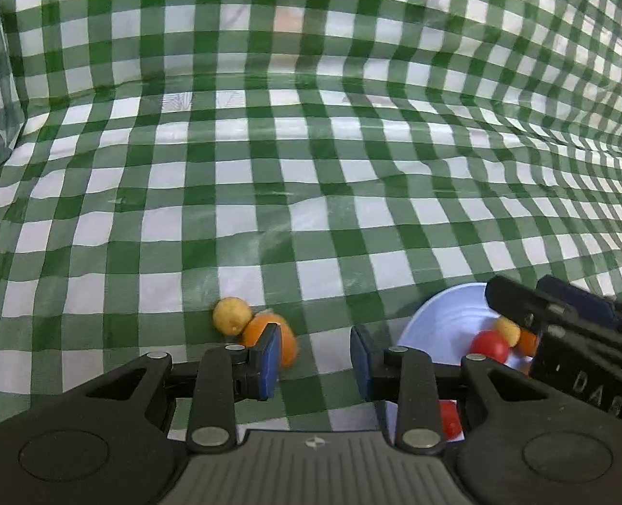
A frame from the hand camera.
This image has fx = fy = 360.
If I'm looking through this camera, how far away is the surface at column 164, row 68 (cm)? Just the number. 34.1
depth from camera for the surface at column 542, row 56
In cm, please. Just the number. 40.6
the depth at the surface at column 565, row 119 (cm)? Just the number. 49.3
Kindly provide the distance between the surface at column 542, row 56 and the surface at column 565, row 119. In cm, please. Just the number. 14.7
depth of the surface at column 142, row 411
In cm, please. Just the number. 6.4
